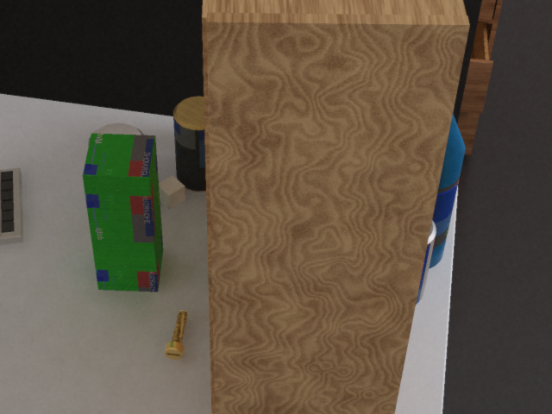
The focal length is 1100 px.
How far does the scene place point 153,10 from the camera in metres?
1.827

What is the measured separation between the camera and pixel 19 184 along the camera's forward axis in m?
1.487

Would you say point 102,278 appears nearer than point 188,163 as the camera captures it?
Yes

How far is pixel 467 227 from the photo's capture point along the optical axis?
2537mm

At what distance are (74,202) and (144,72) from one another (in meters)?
0.501

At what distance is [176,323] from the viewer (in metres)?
1.330

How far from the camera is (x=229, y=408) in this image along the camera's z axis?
1145 mm

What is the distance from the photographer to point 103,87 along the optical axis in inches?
77.51

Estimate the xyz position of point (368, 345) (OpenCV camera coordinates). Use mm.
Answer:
(91, 135, 1070)

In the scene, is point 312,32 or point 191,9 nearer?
point 312,32

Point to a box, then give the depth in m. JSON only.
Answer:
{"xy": [124, 211], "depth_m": 1.275}

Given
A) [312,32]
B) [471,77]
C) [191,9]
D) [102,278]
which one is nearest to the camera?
[312,32]

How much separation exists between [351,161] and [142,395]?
0.510m

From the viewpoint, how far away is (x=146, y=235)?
130.4 centimetres

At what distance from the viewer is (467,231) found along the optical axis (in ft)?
8.293

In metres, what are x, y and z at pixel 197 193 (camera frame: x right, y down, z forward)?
(-0.107, -0.018, 1.502)

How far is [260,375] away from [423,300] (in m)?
0.348

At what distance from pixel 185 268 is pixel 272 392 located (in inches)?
12.80
